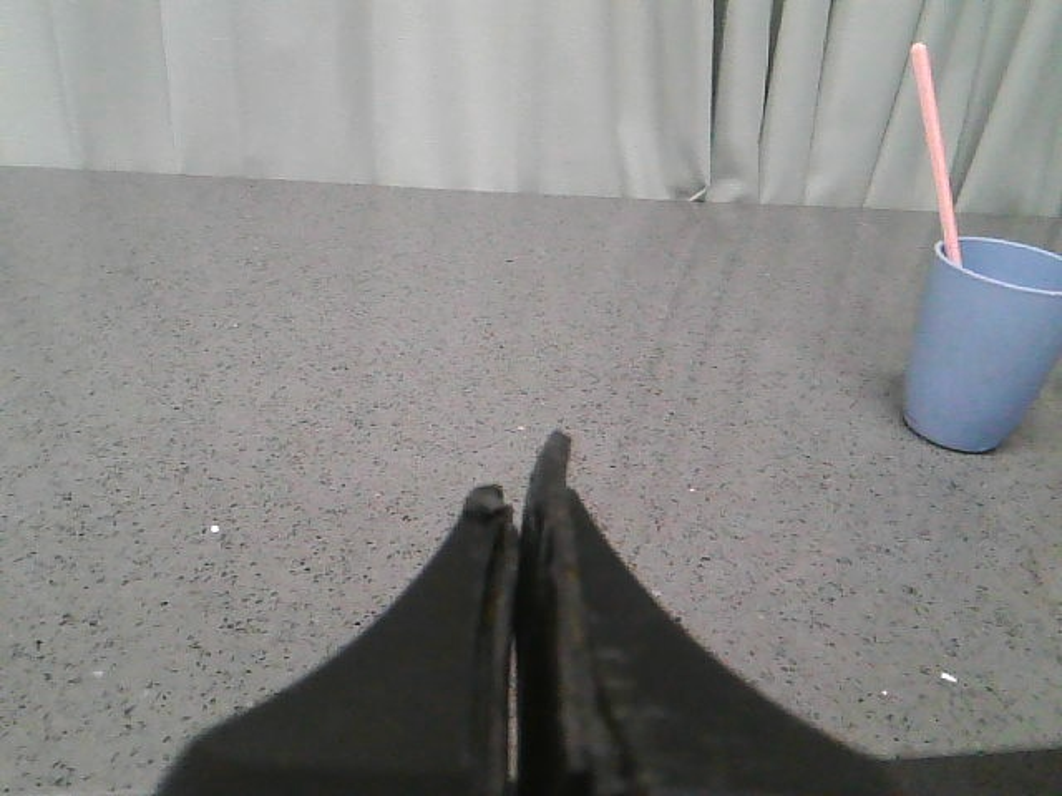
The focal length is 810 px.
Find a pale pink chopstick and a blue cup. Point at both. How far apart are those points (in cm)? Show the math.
Pale pink chopstick: pixel (920, 57), depth ≈ 43.8 cm
Blue cup: pixel (986, 349), depth ≈ 42.3 cm
Offset across the image ≈ 15.8 cm
Depth offset = 43.8 − 42.3 = 1.5 cm
Total distance = √(offset across the image² + depth offset²) = √(15.8² + 1.5²) = 15.9 cm
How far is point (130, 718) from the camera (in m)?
0.276
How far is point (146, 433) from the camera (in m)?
0.418
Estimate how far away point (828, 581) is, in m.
0.363
